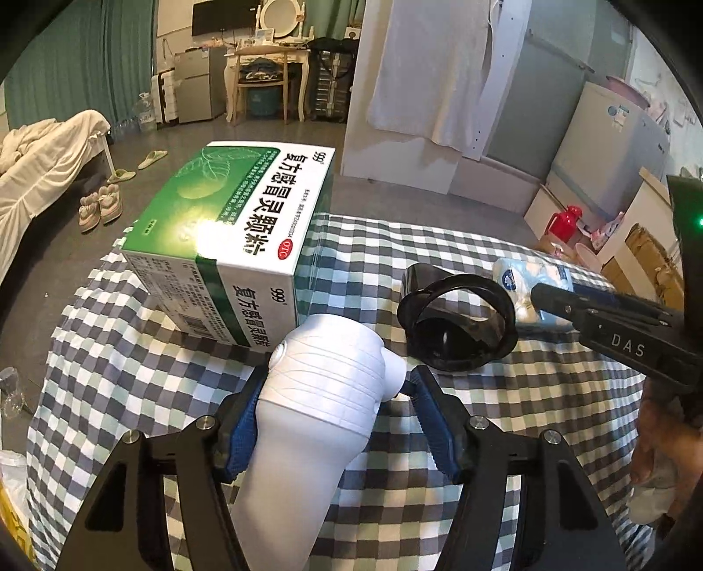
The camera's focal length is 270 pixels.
Query: Let me know the depth of the point at (533, 218). Tell me briefly.
Result: Close to 129.5 cm.
Query: Please compute the straight-line distance between the point at (256, 102) and the point at (533, 218). Tell me briefly.
Result: roughly 242.4 cm
Query: Let me know the depth of the point at (172, 366). Answer in a sentence.
Result: It's about 12.4 cm away.
Query: Determine whether the point at (256, 102) or the point at (327, 392) is closer to the camera. Tell me briefly.
Result: Should be the point at (327, 392).
Query: What depth does the camera see the point at (175, 160) at? Tell me briefly.
Result: 137.1 cm.
Query: Can you tell how far the point at (339, 344) is from the camera? Answer in a sentence.
Result: I'd estimate 8.4 cm.
Query: I want to know how far the point at (483, 387) is from the camera. Answer in a sentence.
Result: It's 14.1 cm away.
Query: Estimate the distance that separates the point at (483, 387) and the point at (327, 392). Tell me briefly.
Result: About 11.2 cm, straight-line.
